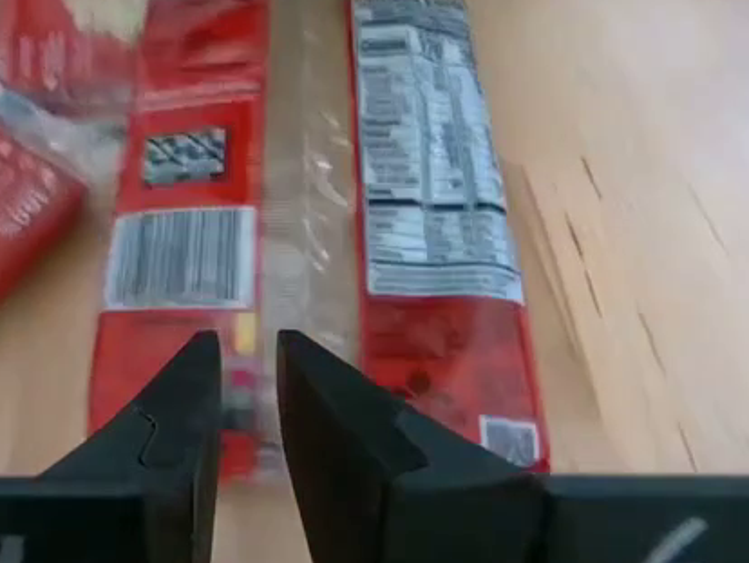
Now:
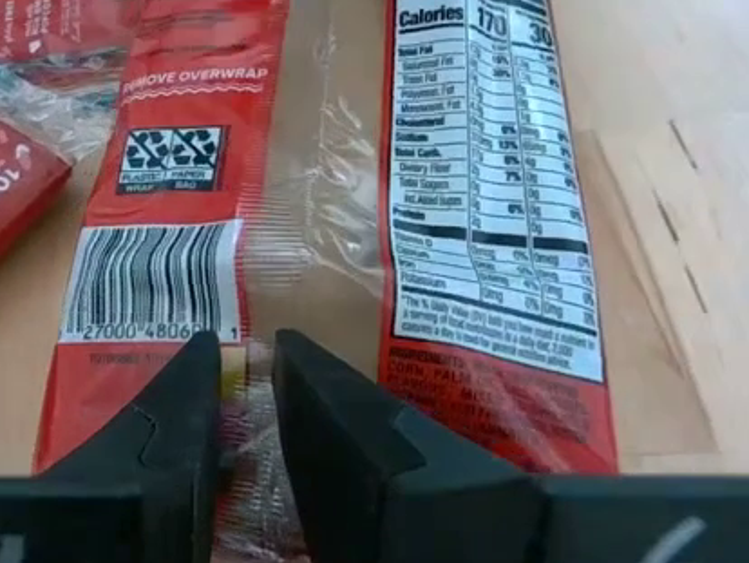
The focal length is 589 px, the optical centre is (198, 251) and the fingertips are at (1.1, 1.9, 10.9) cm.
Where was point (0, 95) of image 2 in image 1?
[24, 123]
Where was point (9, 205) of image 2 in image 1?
[38, 223]
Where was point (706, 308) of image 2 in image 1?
[601, 313]
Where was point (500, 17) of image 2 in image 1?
[436, 45]
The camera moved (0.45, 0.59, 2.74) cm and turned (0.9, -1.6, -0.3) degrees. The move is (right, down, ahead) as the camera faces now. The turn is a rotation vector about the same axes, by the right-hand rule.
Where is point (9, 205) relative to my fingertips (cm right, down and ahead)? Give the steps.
In image 1: (38, 223)
Lens distortion: small
Without the rotation = (38, 223) rotated by (-0.9, 1.6, 0.3) degrees = (56, 232)
Shift in x = 56 - 9 = 47 px
Pixels from centre = 56 - 198 = -142 px
Depth = (focal length · move right - pixels from centre · move ahead) / shift = (589 · 0.45 - (-142) · 2.74) / 47 = (265.05 - (-389.08)) / 47 = 654.13 / 47 = 13.9 cm
Right of the camera = (x - centre x) · depth / focal length = (9 - 198) · 13.9 / 589 = -4.5 cm
Down from the camera = (y - centre y) · depth / focal length = (205 - 251) · 13.9 / 589 = -1.1 cm
Offset = (right, down, depth) - fingertips = (-4.5, -1.1, 13.9) - (1.1, 1.9, 10.9) = (-5.6, -3.0, 3.0) cm
Between the fingers? no
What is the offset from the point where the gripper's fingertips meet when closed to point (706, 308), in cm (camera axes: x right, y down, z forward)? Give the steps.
In image 1: (601, 313)
Lens distortion: small
Without the rotation = (601, 313) rotated by (-0.9, 1.6, 0.3) degrees = (626, 326)
Shift in x = 626 - 706 = -80 px
Pixels from centre = 626 - 198 = 428 px
Depth = (focal length · move right - pixels from centre · move ahead) / shift = (589 · 0.45 - 428 · 2.74) / (-80) = (265.05 - 1172.72) / (-80) = -907.67 / (-80) = 11.3 cm
Right of the camera ≈ 9.9 cm
Down from the camera ≈ 1.1 cm
Offset = (right, down, depth) - fingertips = (9.9, 1.1, 11.3) - (1.1, 1.9, 10.9) = (8.8, -0.8, 0.4) cm
Between the fingers? no
